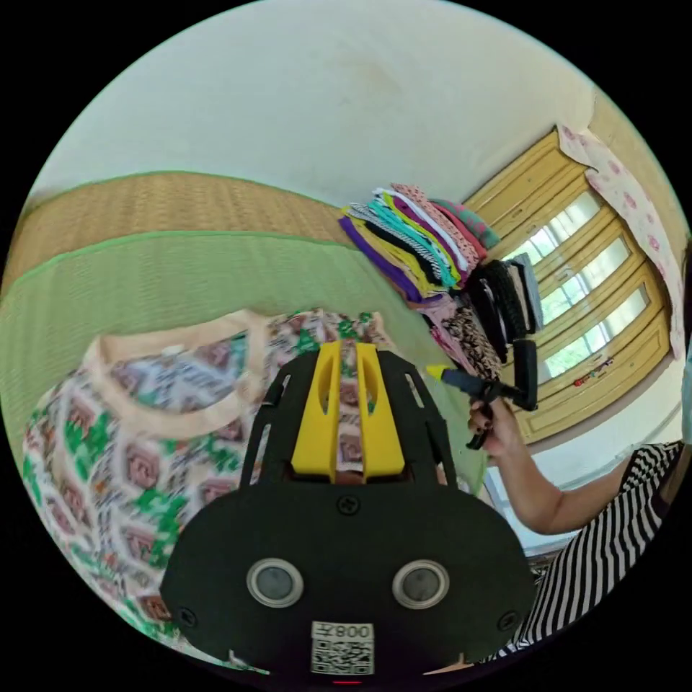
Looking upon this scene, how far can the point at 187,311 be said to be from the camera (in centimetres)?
26.4

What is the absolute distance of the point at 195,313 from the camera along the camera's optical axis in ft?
0.891

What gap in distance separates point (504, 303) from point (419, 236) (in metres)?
0.923

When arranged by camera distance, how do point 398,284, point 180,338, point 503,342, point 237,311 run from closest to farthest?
point 180,338 < point 237,311 < point 398,284 < point 503,342

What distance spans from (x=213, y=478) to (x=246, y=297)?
12.05 inches

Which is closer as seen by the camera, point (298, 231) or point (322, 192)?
point (298, 231)

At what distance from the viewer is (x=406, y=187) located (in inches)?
24.30

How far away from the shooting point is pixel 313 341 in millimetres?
401

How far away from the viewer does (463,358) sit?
0.774 meters

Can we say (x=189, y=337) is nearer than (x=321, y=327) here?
Yes

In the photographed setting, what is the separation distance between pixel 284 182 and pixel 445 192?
4.017ft

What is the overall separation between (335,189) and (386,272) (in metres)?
0.499

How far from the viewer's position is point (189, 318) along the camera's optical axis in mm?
263

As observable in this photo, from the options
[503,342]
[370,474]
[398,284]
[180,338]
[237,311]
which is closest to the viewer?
[370,474]

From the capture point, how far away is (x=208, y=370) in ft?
0.837

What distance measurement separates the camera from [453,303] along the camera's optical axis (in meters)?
0.983

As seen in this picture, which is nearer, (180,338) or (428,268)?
(180,338)

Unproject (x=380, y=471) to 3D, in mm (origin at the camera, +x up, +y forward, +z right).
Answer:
(-41, 62, 11)

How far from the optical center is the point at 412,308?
2.518 feet

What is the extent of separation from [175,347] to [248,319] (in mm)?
133

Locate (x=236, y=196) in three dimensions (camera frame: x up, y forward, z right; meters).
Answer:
(0.471, 0.448, -0.339)

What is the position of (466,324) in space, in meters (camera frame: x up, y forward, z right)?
(0.131, 0.881, 0.575)

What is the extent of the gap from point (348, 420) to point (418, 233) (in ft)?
2.160
